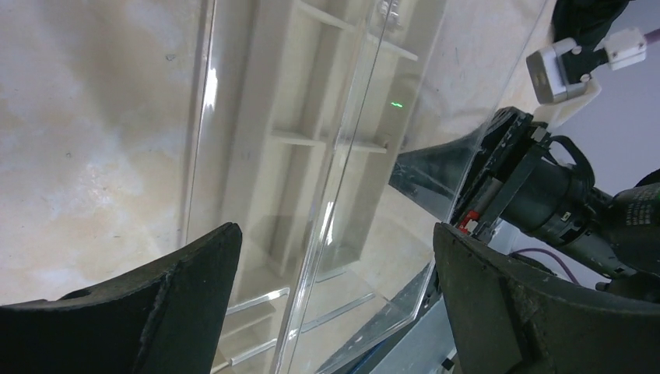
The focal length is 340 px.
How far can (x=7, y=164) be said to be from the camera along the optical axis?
0.453ft

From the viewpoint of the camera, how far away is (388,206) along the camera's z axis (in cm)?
30.8

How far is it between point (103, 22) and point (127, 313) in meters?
0.13

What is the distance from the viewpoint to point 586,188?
0.25m

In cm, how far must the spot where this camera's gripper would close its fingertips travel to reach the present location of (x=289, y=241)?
12.7

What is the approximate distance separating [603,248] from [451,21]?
0.22 metres

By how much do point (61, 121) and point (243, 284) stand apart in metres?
0.16

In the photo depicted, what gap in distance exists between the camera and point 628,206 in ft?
0.69

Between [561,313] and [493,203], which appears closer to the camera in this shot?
[561,313]

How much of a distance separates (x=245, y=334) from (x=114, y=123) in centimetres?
18.1

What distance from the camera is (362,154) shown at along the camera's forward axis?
0.27 meters

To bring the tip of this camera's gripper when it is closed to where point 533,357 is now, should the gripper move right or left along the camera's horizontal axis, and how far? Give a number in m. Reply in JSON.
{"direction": "right", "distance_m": 0.044}

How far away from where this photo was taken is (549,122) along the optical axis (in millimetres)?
264

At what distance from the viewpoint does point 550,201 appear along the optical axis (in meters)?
0.25

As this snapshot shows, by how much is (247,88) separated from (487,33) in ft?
0.94

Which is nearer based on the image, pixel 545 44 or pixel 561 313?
pixel 561 313

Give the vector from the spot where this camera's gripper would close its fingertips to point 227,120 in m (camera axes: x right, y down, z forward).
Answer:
(-0.064, -0.059, 0.048)

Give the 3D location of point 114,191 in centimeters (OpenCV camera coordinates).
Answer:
(-11.4, 0.2, 17.1)

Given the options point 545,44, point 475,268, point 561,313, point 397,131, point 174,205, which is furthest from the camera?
point 545,44

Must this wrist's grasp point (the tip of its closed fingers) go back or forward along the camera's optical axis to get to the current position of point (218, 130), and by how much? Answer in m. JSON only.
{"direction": "forward", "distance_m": 0.047}

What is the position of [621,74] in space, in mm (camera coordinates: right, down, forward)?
(507, -200, 589)

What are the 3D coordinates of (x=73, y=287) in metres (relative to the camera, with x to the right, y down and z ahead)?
(-0.139, 0.053, 0.177)

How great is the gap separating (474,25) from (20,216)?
1.235 ft

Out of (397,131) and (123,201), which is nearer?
(123,201)

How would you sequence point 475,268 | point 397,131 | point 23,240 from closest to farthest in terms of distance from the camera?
point 475,268 < point 23,240 < point 397,131

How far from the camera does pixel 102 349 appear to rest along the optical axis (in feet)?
0.20

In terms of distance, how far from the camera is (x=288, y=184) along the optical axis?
0.25m
